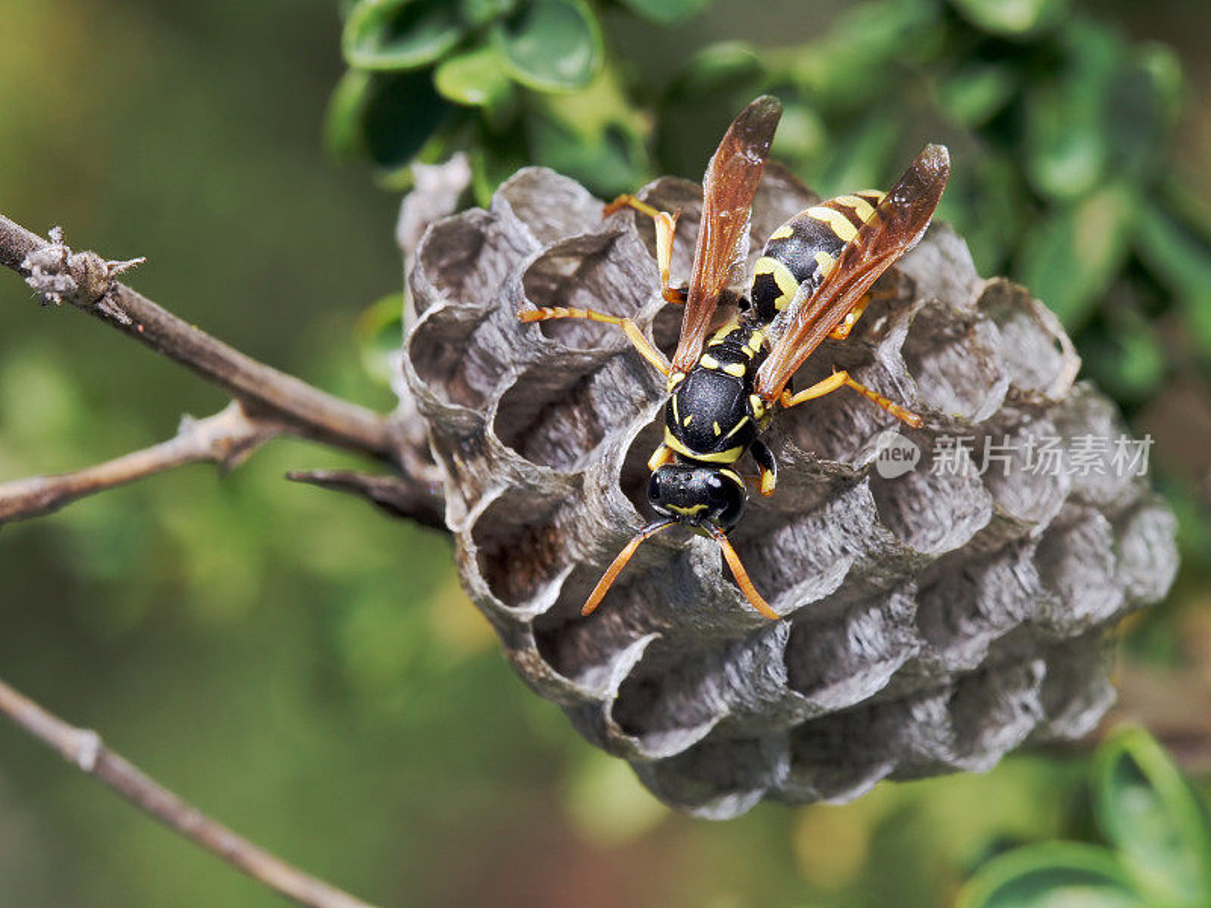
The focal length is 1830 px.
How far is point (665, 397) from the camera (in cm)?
7.1
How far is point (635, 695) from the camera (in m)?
0.074
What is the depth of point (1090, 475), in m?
0.077
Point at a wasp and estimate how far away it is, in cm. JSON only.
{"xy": [759, 332], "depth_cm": 7.6}
